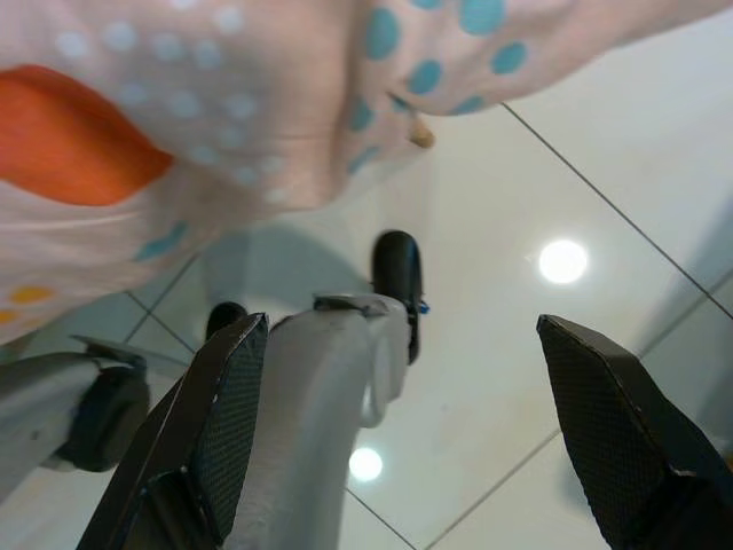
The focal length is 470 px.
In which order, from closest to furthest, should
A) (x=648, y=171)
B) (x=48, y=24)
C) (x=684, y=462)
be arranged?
(x=684, y=462) < (x=48, y=24) < (x=648, y=171)

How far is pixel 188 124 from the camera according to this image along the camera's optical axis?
0.146 m

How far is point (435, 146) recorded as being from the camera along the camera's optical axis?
0.652m

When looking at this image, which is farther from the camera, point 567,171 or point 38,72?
point 567,171

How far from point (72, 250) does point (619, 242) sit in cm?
64.8

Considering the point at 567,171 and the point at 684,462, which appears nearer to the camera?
the point at 684,462

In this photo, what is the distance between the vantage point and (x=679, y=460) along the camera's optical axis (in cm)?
6.8

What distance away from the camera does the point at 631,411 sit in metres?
0.076

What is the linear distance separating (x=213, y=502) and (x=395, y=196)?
2.027 feet

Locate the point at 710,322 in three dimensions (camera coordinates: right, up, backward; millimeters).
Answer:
(469, -75, -638)

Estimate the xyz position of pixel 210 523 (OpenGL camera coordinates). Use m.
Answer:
(-0.025, -0.040, -0.073)

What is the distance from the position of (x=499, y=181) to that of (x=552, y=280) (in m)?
0.157

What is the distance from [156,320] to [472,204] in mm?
503

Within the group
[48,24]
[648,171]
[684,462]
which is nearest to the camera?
[684,462]

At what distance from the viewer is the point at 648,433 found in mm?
72

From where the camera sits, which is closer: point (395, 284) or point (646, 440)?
point (646, 440)

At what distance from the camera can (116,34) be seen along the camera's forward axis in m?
0.122

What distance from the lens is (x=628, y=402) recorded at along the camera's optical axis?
0.254 feet

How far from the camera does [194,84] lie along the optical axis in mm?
133

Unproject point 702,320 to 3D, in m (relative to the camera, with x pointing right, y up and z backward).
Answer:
(0.459, -0.072, -0.638)

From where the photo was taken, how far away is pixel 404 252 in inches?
25.24

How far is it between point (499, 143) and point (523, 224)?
4.53 inches

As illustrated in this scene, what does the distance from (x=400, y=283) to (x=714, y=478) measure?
563 millimetres
